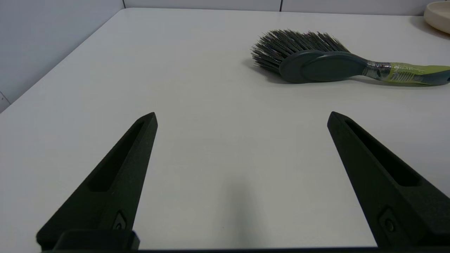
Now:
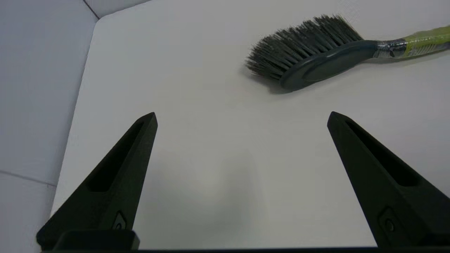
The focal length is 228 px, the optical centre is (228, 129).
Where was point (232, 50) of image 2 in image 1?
[239, 49]
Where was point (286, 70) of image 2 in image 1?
[286, 56]
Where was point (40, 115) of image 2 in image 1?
[33, 37]
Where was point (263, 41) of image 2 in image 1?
[271, 33]
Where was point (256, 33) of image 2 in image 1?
hidden
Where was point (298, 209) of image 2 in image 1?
[275, 168]
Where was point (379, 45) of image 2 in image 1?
[368, 63]
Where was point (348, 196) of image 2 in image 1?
[330, 167]
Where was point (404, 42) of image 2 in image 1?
[389, 65]
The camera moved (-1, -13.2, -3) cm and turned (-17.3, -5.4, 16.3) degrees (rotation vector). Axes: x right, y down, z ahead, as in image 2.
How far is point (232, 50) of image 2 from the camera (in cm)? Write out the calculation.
Same point in image 1: (239, 49)
Lens distortion: small
Corrected for the turn = (239, 49) rotated by (17.3, 5.4, -16.3) degrees = (226, -43)
Disparity in y = -43 − 50 = -93 px
Pixels from centre = -43 − 129 = -172 px
Depth = (focal length × move down − pixels from centre × move ahead) / disparity = (228 × (-13.2) − (-172) × (-3)) / (-93) = (-3009.6 − 516) / (-93) = -3525.6 / (-93) = 37.9 cm
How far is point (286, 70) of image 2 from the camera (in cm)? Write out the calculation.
Same point in image 1: (286, 56)
Lens distortion: small
Corrected for the turn = (286, 56) rotated by (17.3, 5.4, -16.3) degrees = (283, -55)
Disparity in y = -55 − 70 = -125 px
Pixels from centre = -55 − 129 = -184 px
Depth = (focal length × move down − pixels from centre × move ahead) / disparity = (228 × (-13.2) − (-184) × (-3)) / (-125) = (-3009.6 − 552) / (-125) = -3561.6 / (-125) = 28.5 cm
